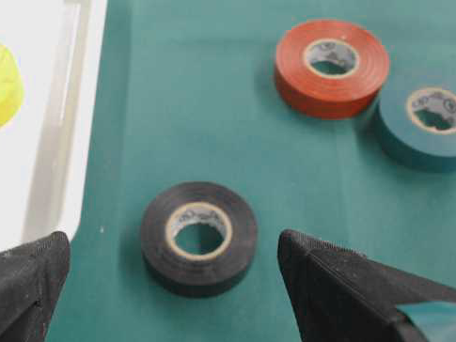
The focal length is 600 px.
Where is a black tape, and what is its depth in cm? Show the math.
Position in the image: (210, 276)
Edges: (141, 239), (256, 239)
Span in the image = 256 - 141 = 115 px
Real span ≈ 6.4 cm
Depth = focal length · real span / span in the image = 600 · 6.4 / 115 = 33.4 cm
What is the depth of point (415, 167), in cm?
37.3
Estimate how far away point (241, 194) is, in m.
0.369
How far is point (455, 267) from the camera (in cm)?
34.1
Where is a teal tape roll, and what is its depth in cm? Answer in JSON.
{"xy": [422, 117], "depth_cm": 39.3}
